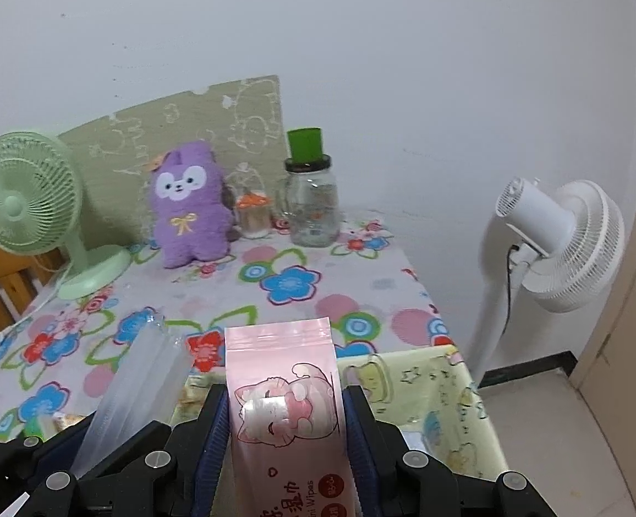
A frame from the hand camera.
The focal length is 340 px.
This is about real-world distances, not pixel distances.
A straight line from the spot at column 61, row 442 to the spot at column 42, row 359 would be 41.7 cm long.
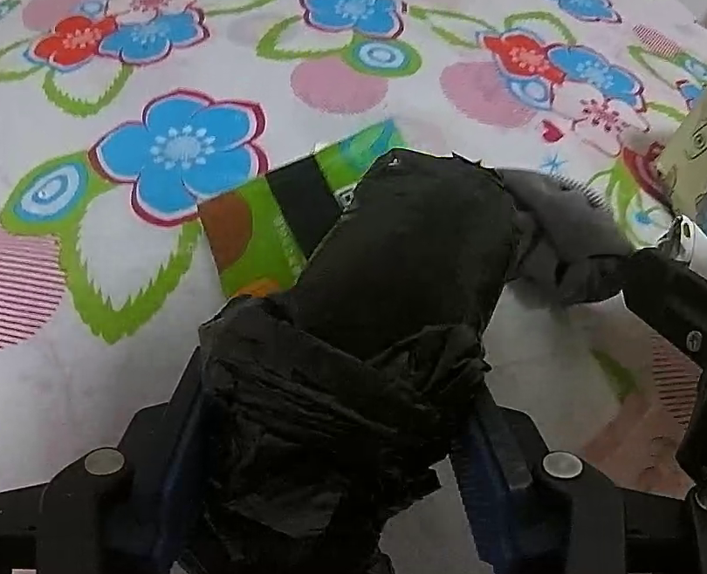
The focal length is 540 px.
A straight line from the spot at column 102, row 406 to the spot at column 459, row 104 would be 23.2 cm long.
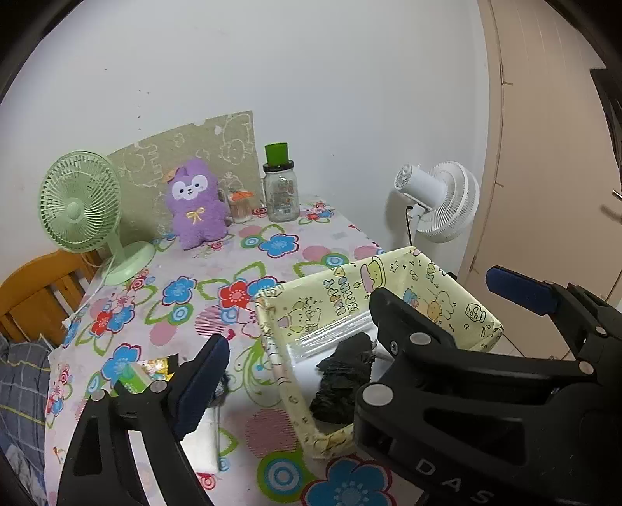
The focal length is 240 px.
A straight line from the spot at column 236, row 387 to the spot at column 432, row 180 would be 73.2 cm long.
